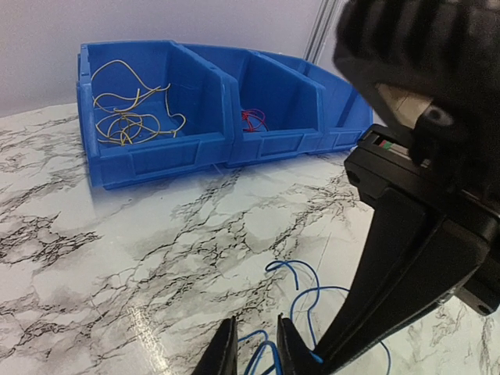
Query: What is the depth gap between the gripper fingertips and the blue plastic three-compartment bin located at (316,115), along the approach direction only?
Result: approx. 30.7 centimeters
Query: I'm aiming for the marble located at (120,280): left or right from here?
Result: left
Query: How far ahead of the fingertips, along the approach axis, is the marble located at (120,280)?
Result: approx. 7.6 centimeters
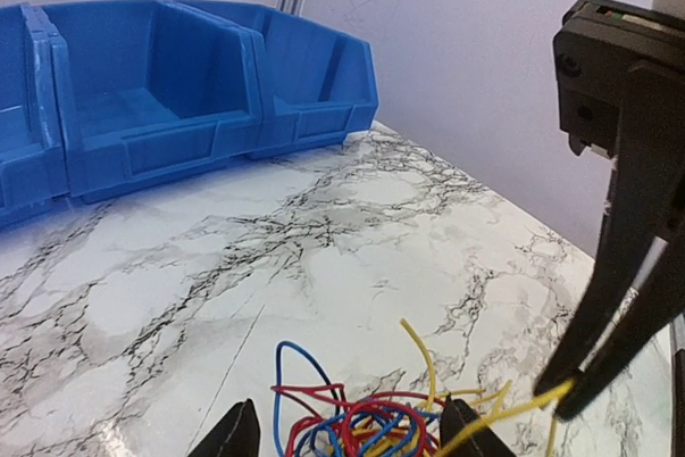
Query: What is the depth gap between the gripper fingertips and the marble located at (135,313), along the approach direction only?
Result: approx. 8.1 centimeters
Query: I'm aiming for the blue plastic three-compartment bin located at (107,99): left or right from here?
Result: left
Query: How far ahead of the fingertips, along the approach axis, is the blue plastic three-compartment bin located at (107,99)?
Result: approx. 31.8 centimeters
